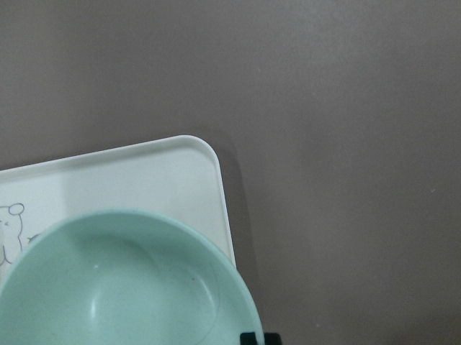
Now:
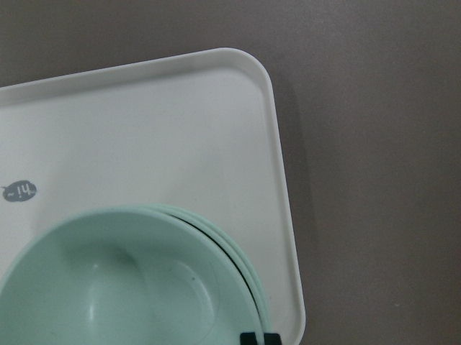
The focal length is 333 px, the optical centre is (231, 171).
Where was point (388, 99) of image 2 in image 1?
[307, 168]
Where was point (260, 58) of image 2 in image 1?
[212, 139]
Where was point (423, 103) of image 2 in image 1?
[333, 171]
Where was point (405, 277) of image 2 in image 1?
[323, 303]
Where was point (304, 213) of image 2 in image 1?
[247, 256]
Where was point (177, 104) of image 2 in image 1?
[152, 175]
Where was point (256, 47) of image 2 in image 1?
[209, 130]
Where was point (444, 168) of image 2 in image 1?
[350, 220]
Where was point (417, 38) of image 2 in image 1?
[328, 120]
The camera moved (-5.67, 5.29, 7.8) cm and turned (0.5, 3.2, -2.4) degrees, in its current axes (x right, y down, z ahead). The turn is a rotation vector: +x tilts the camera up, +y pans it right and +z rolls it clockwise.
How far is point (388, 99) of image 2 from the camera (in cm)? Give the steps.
Match in image 1: (307, 168)
Lens distortion: small
Corrected for the turn = (307, 168) rotated by (-0.5, -3.2, 2.4) degrees = (288, 174)
Parallax in x = 288 - 388 = -100 px
Pixels from centre = 288 - 231 = 57 px
Depth = (focal length * move right - pixels from centre * move ahead) / parallax = (333 * (-5.67) - 57 * 7.8) / (-100) = (-1888.11 - 444.6) / (-100) = -2332.71 / (-100) = 23.3 cm
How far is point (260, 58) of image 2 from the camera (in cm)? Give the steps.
Match in image 1: (212, 139)
Lens distortion: small
Corrected for the turn = (212, 139) rotated by (-0.5, -3.2, 2.4) degrees = (195, 141)
Parallax in y = 141 - 58 = 83 px
Pixels from centre = 141 - 171 = -30 px
Depth = (focal length * move down - pixels from centre * move ahead) / parallax = (333 * 5.29 - (-30) * 7.8) / 83 = (1761.57 - (-234)) / 83 = 1995.57 / 83 = 24.0 cm
